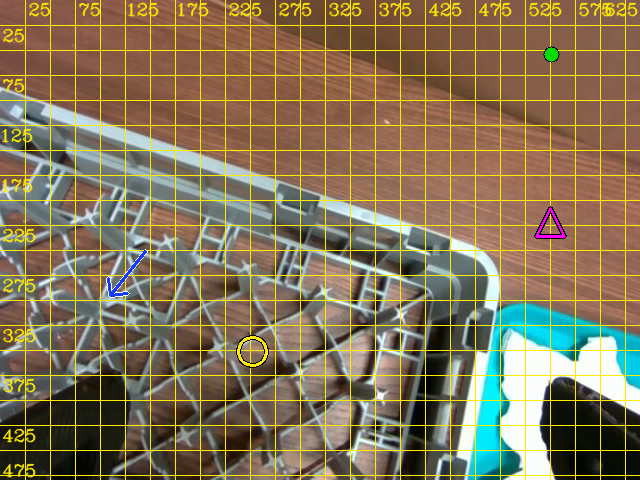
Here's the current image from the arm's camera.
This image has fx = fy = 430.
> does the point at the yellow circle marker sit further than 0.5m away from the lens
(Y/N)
N
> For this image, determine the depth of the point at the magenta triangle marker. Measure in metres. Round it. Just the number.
0.43
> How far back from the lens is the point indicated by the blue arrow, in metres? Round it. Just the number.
0.35
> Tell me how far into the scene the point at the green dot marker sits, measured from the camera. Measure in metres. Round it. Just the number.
0.37
